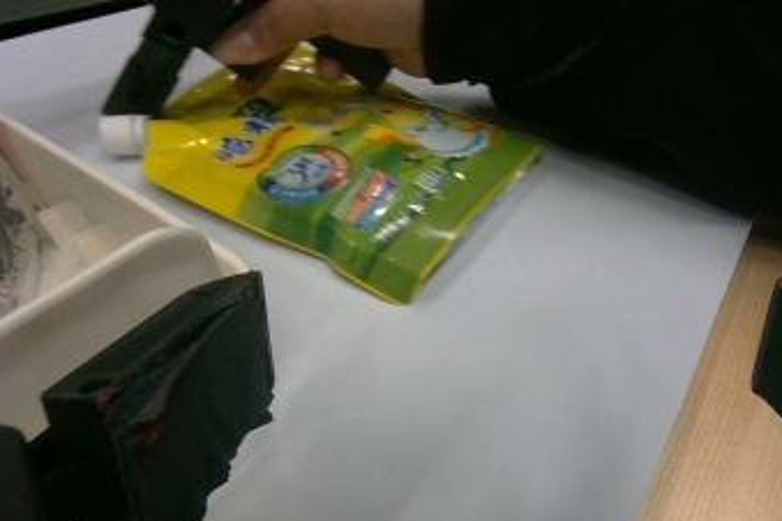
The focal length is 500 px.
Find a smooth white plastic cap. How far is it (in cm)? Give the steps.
Pixel: (121, 127)
Edge pixels: (100, 136), (146, 136)
Apparent size = 146 - 100 = 46 px
True size ≈ 2.5 cm
Depth = focal length · true size / apparent size = 500 · 2.5 / 46 = 27.2 cm
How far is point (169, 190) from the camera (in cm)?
23.9
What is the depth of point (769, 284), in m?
0.26
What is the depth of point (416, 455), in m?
0.16
